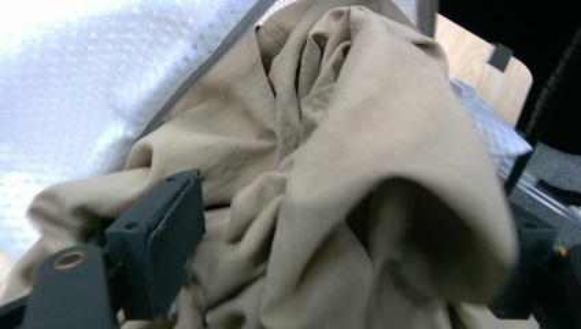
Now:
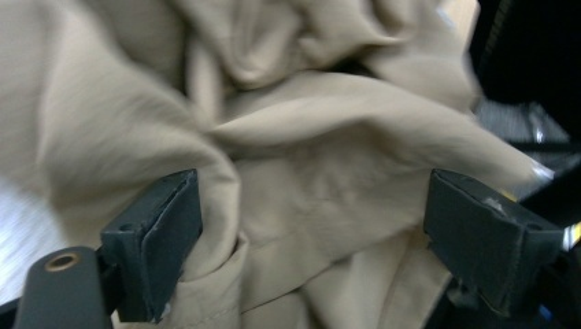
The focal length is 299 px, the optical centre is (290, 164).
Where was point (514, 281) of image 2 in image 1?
on the gripper
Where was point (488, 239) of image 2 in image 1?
on the gripper
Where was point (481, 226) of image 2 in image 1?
on the gripper
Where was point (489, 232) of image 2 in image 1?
on the gripper
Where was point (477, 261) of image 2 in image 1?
on the gripper
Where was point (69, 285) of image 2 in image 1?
on the gripper
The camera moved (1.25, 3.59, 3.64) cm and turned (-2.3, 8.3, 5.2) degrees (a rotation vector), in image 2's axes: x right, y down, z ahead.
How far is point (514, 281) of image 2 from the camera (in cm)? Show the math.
In image 1: it moves with the camera, so can't triangulate
Estimated depth ≈ 6.0 cm
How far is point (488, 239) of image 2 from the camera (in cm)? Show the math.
In image 1: it moves with the camera, so can't triangulate
Estimated depth ≈ 6.9 cm
